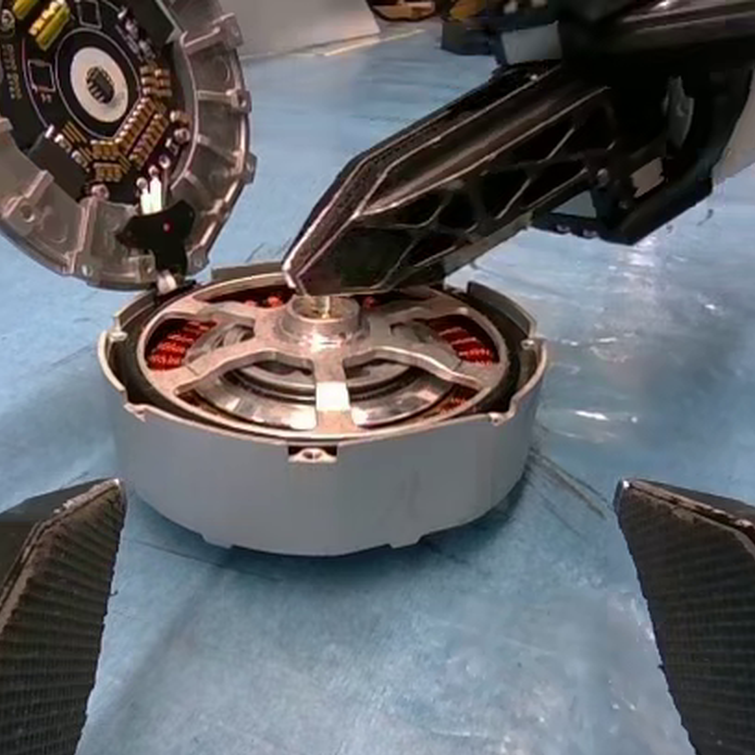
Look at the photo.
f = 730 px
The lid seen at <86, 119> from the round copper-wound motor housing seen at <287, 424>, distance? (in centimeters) around 8.5 cm
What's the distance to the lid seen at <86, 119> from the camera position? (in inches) around 6.2 in
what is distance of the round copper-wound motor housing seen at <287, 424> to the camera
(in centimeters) around 13.4 cm
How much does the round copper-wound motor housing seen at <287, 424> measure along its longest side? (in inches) around 3.1 in
